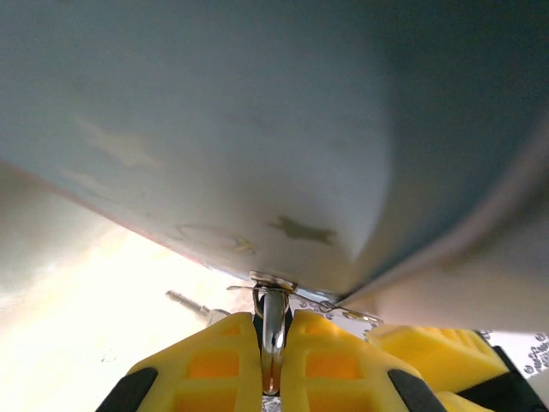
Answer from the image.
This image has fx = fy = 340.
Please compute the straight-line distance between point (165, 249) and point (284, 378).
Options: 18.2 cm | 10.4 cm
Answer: 10.4 cm
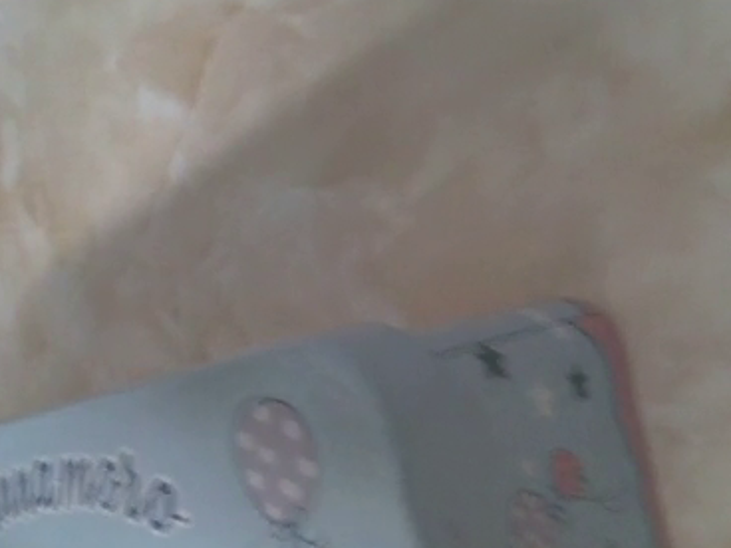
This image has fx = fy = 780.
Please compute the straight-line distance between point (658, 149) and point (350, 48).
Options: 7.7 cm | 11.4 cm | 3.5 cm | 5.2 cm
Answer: 7.7 cm
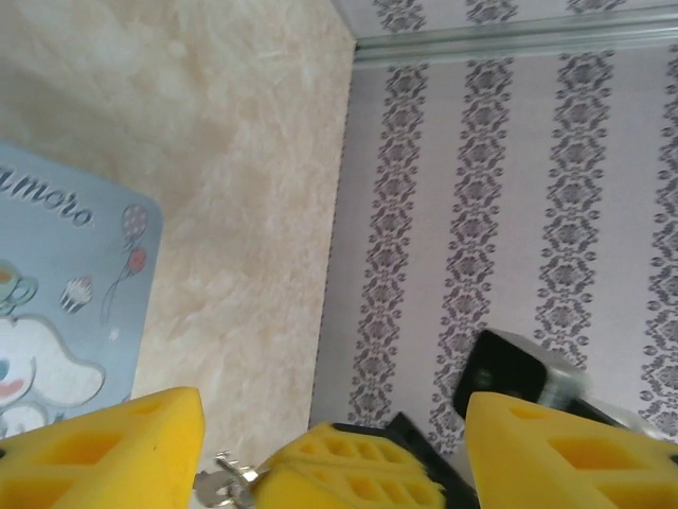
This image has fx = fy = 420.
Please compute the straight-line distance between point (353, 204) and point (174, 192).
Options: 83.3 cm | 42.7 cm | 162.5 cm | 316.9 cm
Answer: 42.7 cm
